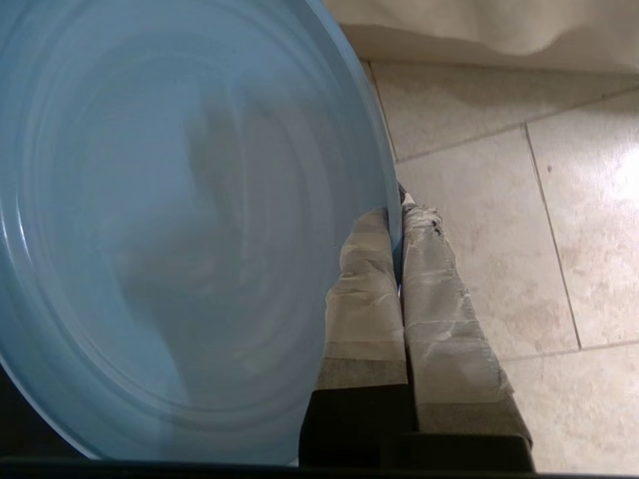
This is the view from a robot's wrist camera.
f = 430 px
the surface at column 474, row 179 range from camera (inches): 23.4
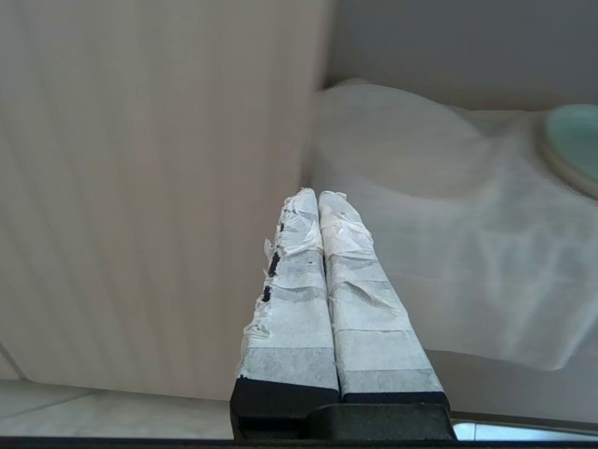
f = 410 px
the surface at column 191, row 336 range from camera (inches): 21.2
